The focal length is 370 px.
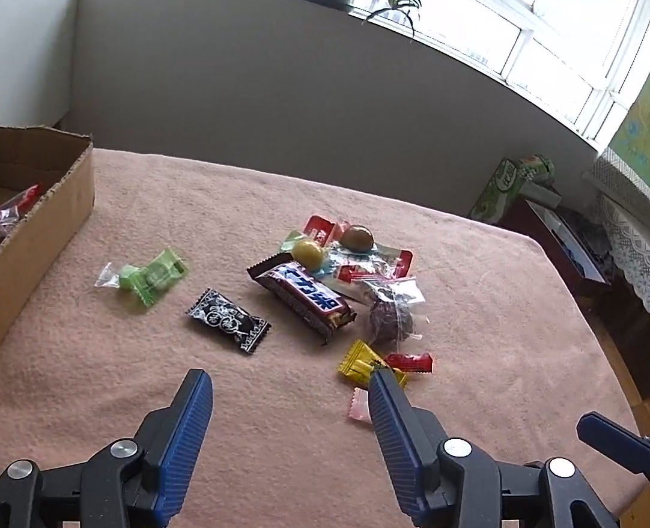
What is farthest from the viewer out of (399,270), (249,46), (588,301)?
(588,301)

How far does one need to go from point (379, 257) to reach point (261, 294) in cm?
12.3

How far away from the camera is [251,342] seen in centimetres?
23.1

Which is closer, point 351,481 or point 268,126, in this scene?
point 351,481

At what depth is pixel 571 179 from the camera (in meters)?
1.037

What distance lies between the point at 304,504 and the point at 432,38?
68.46 inches

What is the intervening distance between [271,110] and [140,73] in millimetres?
301

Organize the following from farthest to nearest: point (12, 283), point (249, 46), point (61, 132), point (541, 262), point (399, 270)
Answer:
point (249, 46), point (541, 262), point (399, 270), point (61, 132), point (12, 283)

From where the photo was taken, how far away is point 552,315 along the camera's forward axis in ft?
1.308

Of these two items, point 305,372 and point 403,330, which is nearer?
point 305,372

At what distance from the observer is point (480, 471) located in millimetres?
66

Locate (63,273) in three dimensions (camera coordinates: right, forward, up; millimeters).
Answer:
(-182, 212, -4)

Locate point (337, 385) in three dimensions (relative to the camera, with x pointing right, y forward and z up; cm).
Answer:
(0.9, 22.9, -7.8)

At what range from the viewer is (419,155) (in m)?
0.904

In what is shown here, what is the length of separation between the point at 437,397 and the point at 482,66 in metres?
1.751

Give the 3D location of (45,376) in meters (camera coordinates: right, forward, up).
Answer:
(-0.155, 0.156, -0.062)

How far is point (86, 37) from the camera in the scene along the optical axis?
537 millimetres

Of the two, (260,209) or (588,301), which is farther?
(588,301)

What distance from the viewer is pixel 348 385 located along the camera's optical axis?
0.759 feet

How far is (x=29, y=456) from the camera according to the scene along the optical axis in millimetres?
121

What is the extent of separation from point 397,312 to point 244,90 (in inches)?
25.48

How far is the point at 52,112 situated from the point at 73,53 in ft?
0.468

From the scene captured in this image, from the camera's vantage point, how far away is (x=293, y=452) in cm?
18.5
